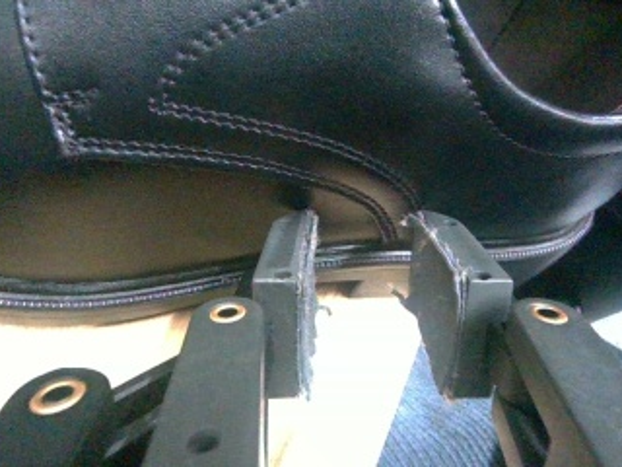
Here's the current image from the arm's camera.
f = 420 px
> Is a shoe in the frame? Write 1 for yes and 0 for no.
1
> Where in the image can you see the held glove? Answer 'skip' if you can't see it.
skip
